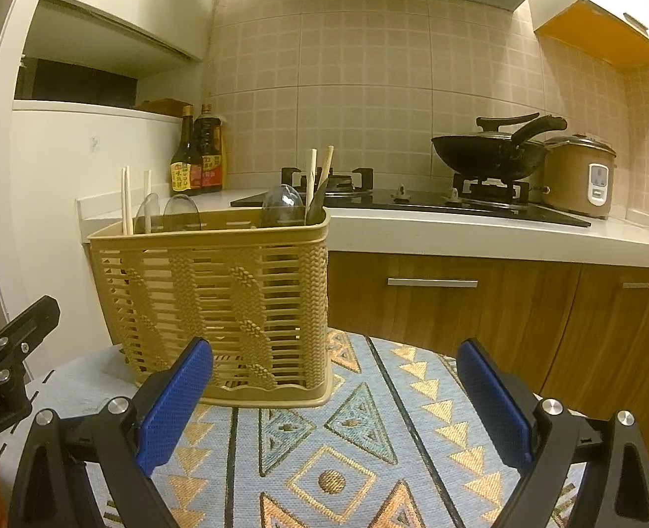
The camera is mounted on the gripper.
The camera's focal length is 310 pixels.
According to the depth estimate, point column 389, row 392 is 238 millimetres from the camera.
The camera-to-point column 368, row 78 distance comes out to 871 millimetres.
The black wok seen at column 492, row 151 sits 562 millimetres from the camera.
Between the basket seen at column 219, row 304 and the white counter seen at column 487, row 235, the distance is 380 millimetres.
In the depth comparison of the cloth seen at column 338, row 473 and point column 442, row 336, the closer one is the cloth seen at column 338, row 473.
